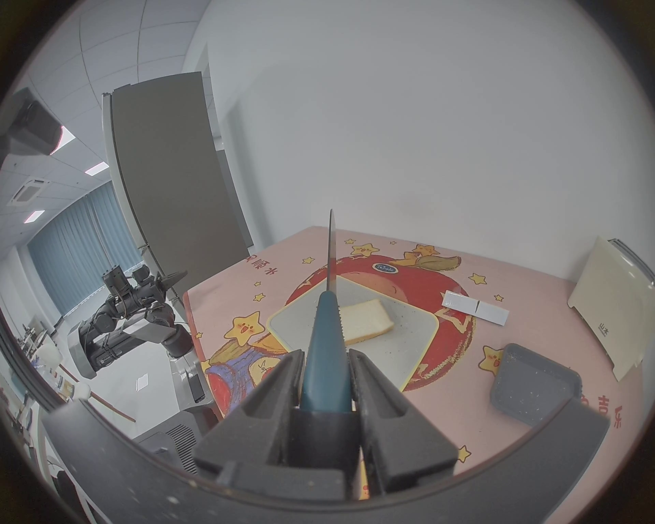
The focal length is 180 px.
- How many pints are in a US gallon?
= 8 pints
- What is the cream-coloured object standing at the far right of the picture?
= It looks like a toaster.
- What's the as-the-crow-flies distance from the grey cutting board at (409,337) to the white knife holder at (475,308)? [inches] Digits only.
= 5.2
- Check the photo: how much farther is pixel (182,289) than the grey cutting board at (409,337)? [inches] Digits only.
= 20.9
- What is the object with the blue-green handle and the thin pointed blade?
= It is a knife.
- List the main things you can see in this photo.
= Knife, gripper, bread, cutting board, tray, toaster, table, robot arm, curtains
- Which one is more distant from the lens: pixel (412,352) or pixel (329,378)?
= pixel (412,352)
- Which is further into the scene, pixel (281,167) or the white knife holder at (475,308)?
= pixel (281,167)
